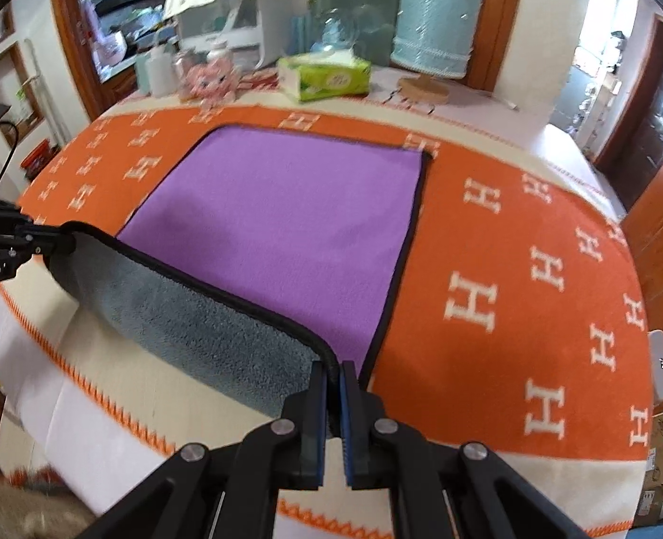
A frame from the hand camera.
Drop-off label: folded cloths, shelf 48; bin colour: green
[request] How much distance separates the camera from the H-patterned tablecloth seen at column 496, row 275, in centimeters?
[reply] Relative to the camera, the H-patterned tablecloth seen at column 496, row 275 sits at a depth of 23.8 cm.
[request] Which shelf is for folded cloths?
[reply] Folded cloths go on shelf 48.
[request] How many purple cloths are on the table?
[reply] One
[request] Is the camera closer to the point at column 542, row 279 than to the point at column 537, row 202? Write 1 for yes and 0 for no.
[reply] 1
[request] am i right that the point at column 249, row 65 is further from camera than the point at column 546, row 297
Write 1 for yes and 0 for no.
[reply] 1
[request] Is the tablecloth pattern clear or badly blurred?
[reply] Clear enough to make out
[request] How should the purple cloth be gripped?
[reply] Gently, by its edge
